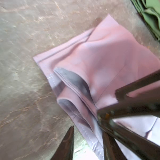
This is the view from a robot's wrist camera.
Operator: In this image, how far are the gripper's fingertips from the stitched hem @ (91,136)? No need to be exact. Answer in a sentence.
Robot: Distance is 6 cm.
